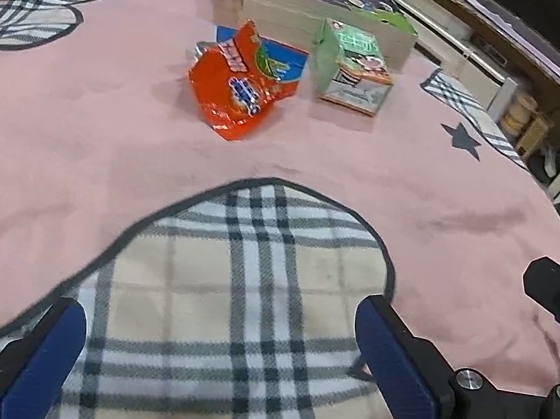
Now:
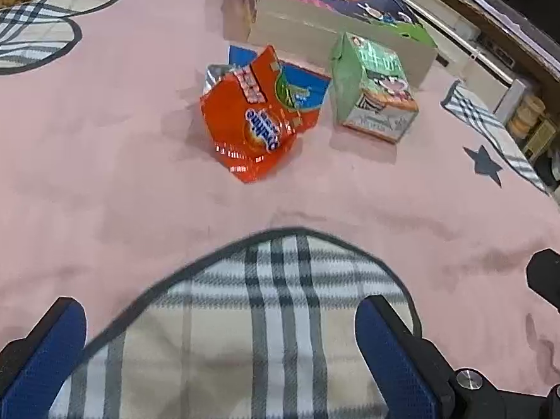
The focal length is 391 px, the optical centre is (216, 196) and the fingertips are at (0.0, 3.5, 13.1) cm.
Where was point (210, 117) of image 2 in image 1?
[196, 84]
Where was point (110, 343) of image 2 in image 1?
[99, 269]
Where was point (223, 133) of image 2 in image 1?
[208, 98]
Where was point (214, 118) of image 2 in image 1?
[200, 84]
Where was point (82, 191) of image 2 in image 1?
[78, 144]
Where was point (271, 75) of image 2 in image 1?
[252, 47]
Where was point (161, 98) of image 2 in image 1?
[152, 71]
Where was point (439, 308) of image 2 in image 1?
[412, 256]
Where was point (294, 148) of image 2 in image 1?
[274, 114]
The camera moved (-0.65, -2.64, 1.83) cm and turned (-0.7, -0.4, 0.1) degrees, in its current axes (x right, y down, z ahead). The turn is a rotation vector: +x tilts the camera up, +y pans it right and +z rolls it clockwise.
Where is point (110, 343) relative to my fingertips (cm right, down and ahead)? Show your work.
In image 1: (99, 269)
Lens distortion: too large to triangulate
Depth by eye ≈ 13.0 cm
Right of the camera ≈ -3.8 cm
Down from the camera ≈ 5.3 cm
Offset = (right, down, depth) - fingertips = (-3.8, 5.3, 13.0) - (0.0, 3.5, 13.1) = (-3.8, 1.8, -0.1) cm
Between the fingers? maybe
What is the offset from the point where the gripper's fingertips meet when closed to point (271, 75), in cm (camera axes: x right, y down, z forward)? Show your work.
In image 1: (252, 47)
Lens distortion: too large to triangulate
Depth by eye ≈ 19.3 cm
Right of the camera ≈ 2.8 cm
Down from the camera ≈ -6.2 cm
Offset = (right, down, depth) - fingertips = (2.8, -6.2, 19.3) - (0.0, 3.5, 13.1) = (2.8, -9.7, 6.2) cm
Between the fingers? no
